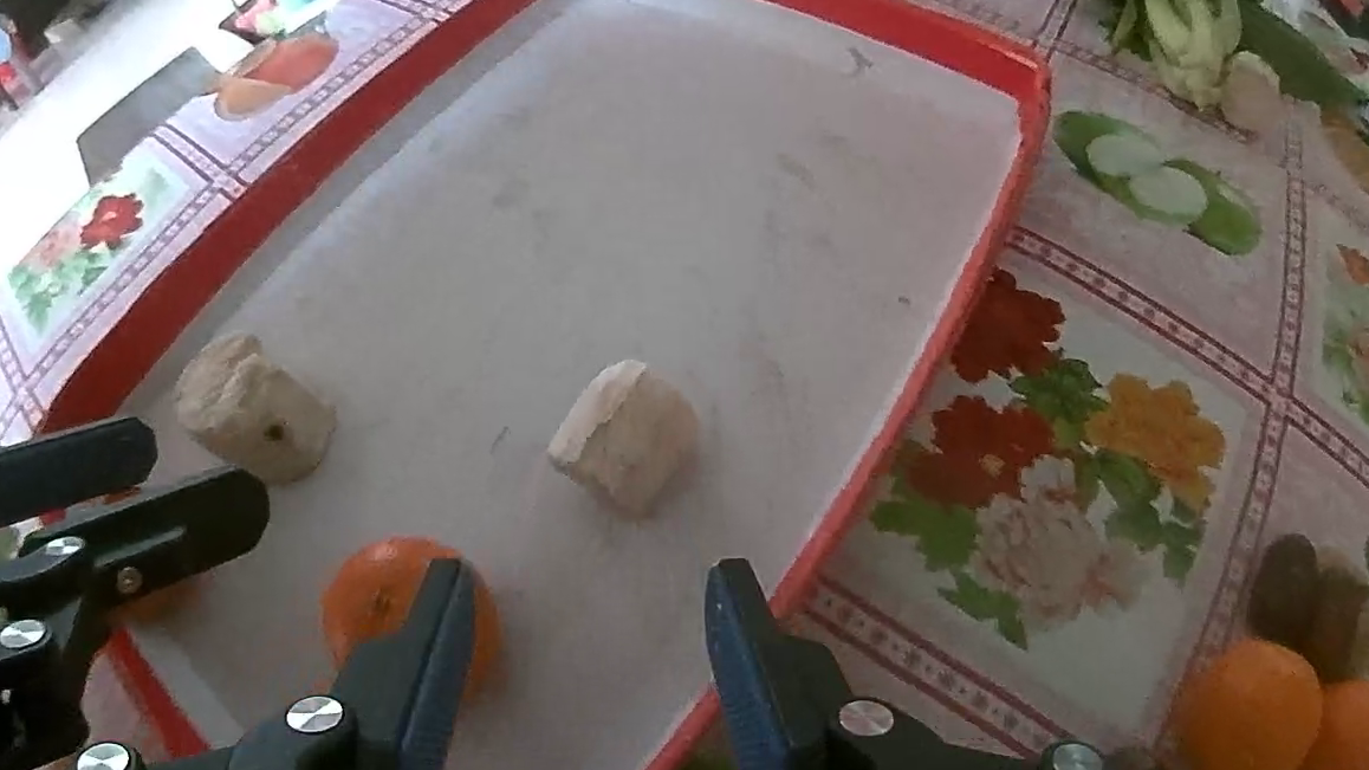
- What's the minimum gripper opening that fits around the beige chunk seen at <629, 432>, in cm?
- I'd put it at 2.6 centimetres.
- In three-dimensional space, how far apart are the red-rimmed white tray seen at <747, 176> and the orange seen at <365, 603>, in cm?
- I'd say 16.0 centimetres.
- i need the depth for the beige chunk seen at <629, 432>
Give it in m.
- The beige chunk seen at <629, 432> sits about 0.151 metres away.
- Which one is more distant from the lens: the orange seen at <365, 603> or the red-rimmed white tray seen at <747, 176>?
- The red-rimmed white tray sits farther back.
